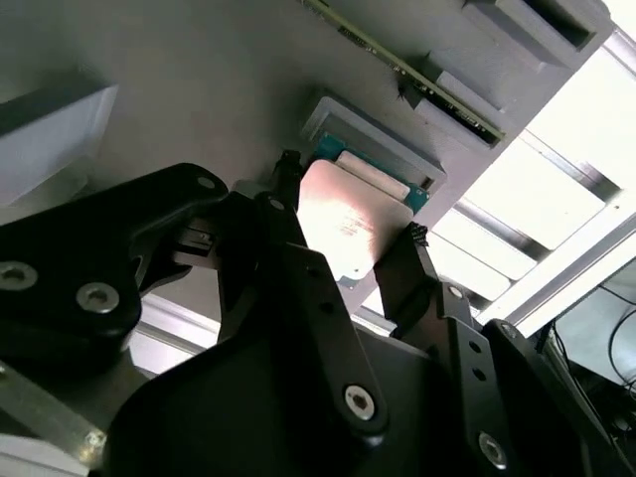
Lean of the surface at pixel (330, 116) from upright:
86°
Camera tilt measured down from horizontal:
56°
